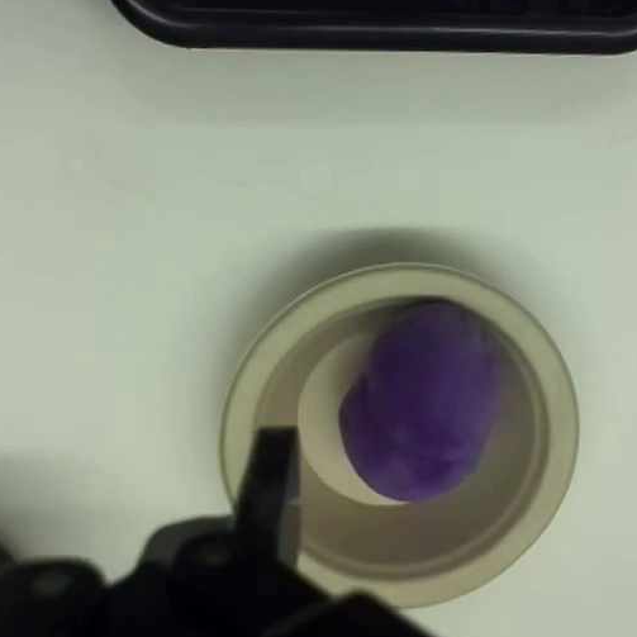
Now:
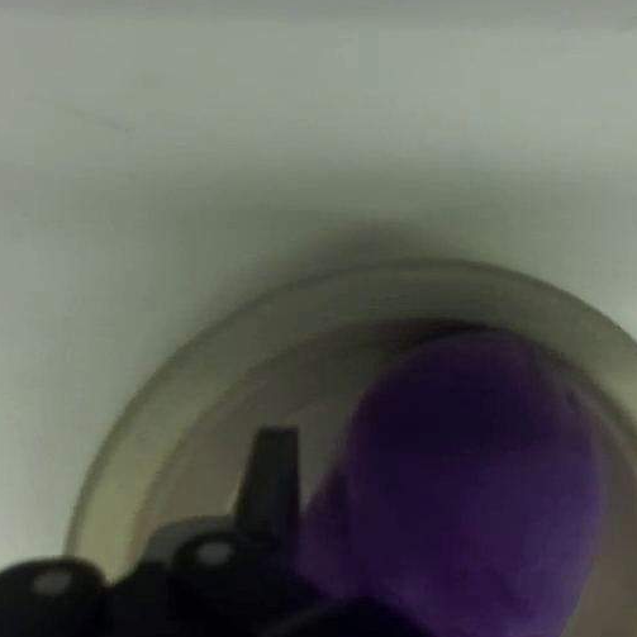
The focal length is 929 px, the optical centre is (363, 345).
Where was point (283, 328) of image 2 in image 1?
[332, 297]
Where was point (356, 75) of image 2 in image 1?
[374, 152]
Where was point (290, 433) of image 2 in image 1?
on the gripper
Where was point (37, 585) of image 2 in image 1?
on the gripper
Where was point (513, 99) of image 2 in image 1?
[464, 164]
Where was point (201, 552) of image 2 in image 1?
on the gripper
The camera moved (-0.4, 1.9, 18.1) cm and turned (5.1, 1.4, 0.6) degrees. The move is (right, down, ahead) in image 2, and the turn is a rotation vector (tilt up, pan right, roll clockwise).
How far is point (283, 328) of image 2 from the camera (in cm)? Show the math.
Same point in image 1: (332, 297)
Lens distortion: small
Corrected for the turn = (332, 297) rotated by (-5.1, -1.4, -0.6) degrees = (309, 380)
Parallax in y = 380 − 328 = 52 px
Pixels from centre = 380 − 345 = 35 px
Depth = (focal length × move down − pixels from centre × move ahead) ÷ parallax = (929 × 1.9 − 35 × 18.1) ÷ 52 = (1765.1 − 633.5) ÷ 52 = 1131.6 ÷ 52 = 21.8 cm
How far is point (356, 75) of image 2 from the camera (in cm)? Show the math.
Same point in image 1: (374, 152)
Lens distortion: small
Corrected for the turn = (374, 152) rotated by (-5.1, -1.4, -0.6) degrees = (350, 237)
Parallax in y = 237 − 75 = 162 px
Pixels from centre = 237 − 345 = -108 px
Depth = (focal length × move down − pixels from centre × move ahead) ÷ parallax = (929 × 1.9 − (-108) × 18.1) ÷ 162 = (1765.1 − (-1954.8)) ÷ 162 = 3719.9 ÷ 162 = 23.0 cm
